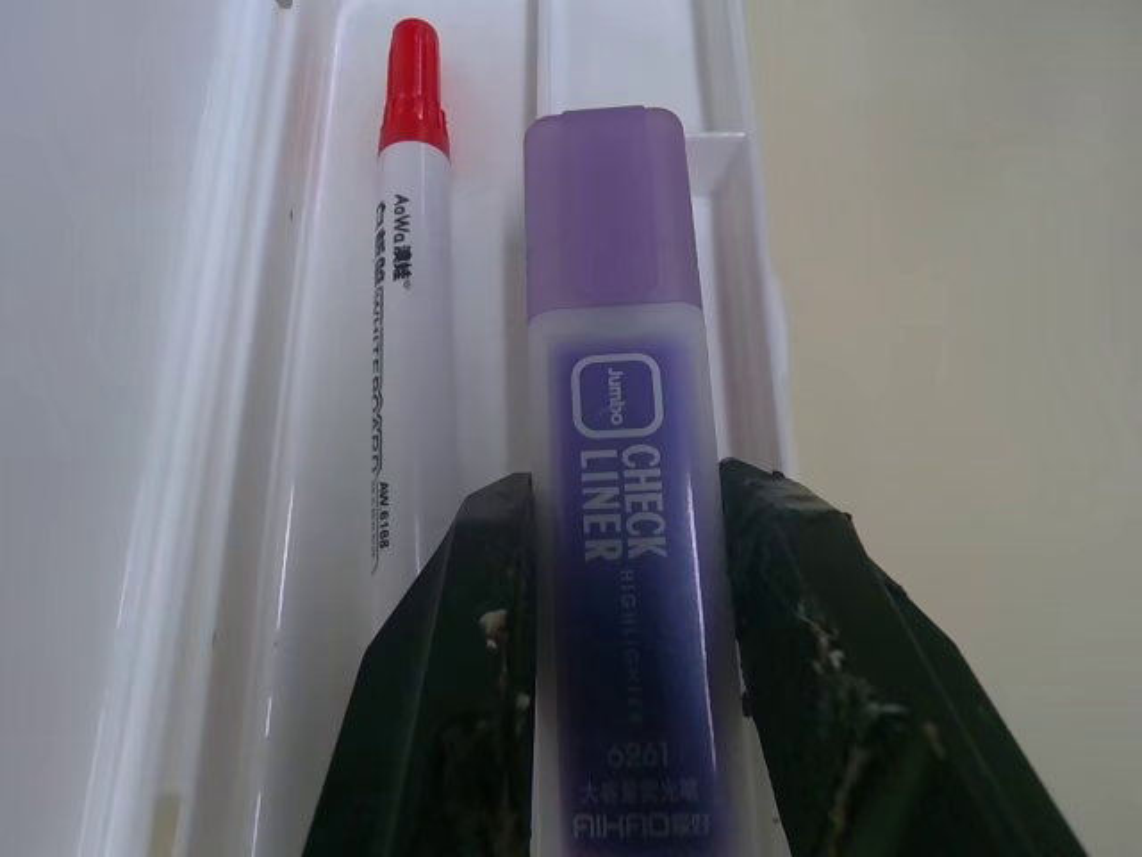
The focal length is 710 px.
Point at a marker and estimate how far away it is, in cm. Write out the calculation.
Pixel: (414, 375)
Edges: (373, 323), (450, 323)
Span in pixels = 450 - 373 = 77 px
True span: about 1.4 cm
Distance = focal length * true span / span in pixels = 710 * 1.4 / 77 = 12.9 cm
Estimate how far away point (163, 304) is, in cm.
14.1
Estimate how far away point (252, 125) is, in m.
0.149
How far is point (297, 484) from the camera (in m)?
0.131
